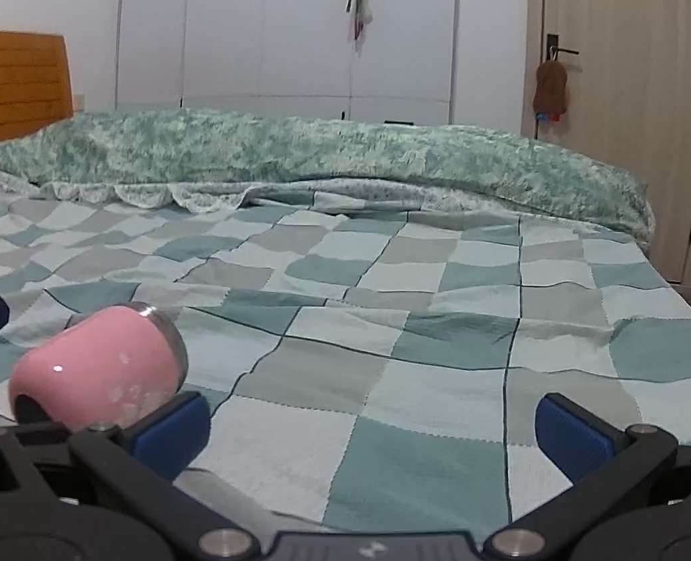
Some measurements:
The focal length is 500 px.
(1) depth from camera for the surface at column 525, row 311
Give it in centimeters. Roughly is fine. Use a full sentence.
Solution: The estimated depth of the surface at column 525, row 311 from the camera is 49 cm.
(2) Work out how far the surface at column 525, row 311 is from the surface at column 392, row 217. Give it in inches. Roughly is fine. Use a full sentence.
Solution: A string stretched from the surface at column 525, row 311 to the surface at column 392, row 217 would measure 17 in.
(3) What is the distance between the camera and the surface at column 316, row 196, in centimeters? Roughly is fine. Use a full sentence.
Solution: The surface at column 316, row 196 appears at a camera distance of 93 cm.
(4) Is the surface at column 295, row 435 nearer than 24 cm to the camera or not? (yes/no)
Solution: no
